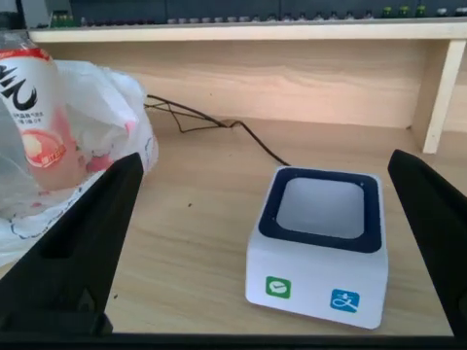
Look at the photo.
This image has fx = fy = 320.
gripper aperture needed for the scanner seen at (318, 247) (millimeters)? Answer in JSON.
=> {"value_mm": 90}
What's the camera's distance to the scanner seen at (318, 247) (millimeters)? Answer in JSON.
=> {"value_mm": 210}
